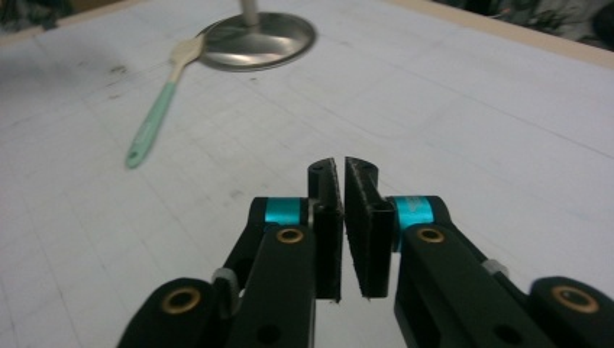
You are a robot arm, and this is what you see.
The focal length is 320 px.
The depth of the surface at column 310, row 54 is 34.4 cm.
The surface at column 128, row 77 is at a depth of 33.1 cm.
Between the surface at column 232, row 202 and the surface at column 158, row 105, the one that lies farther from the camera is the surface at column 158, row 105.
Measured from the camera, the closer of the surface at column 406, row 47 and the surface at column 299, row 302 is the surface at column 299, row 302.
Along the camera's viewing axis, the surface at column 487, row 115 is 26.1 cm out.
The Euclidean distance from the surface at column 310, row 54 to the surface at column 406, row 47 measures 10.6 cm.
